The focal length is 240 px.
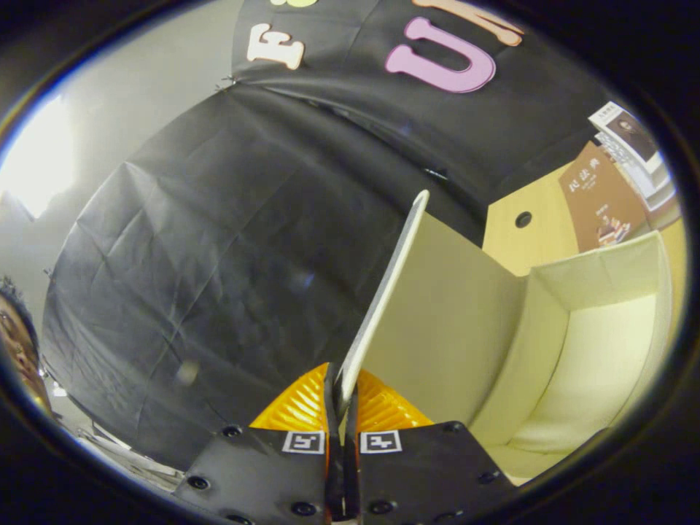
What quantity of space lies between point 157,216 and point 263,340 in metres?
0.522

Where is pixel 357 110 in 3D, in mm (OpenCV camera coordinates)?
(34, -649, 719)

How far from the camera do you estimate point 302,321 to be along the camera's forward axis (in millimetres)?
591

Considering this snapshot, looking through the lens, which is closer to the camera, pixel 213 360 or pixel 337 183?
pixel 213 360

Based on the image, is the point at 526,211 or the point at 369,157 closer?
the point at 526,211

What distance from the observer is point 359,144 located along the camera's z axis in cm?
74.3

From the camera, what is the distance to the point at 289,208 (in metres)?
0.654

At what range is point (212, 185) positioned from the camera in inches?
23.57

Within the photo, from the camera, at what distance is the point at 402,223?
2.457 ft

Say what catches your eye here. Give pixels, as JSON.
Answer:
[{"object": "storage box lid", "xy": [381, 300]}]

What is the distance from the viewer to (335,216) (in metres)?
0.689

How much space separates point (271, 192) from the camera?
64.9 centimetres

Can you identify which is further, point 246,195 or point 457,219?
point 457,219

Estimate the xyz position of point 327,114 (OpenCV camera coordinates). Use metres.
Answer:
(-0.080, -0.644, 0.736)

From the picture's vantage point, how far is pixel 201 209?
57.6cm

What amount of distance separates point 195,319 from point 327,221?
18.88 inches

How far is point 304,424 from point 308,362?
1.796 feet

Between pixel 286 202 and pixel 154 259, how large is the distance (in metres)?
0.431
